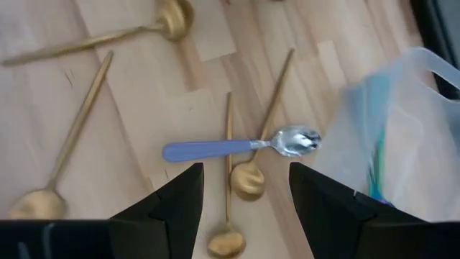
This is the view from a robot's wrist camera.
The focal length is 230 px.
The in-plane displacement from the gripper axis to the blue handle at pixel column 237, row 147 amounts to 2 mm left and 43 mm down.
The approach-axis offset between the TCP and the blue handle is 118 mm.
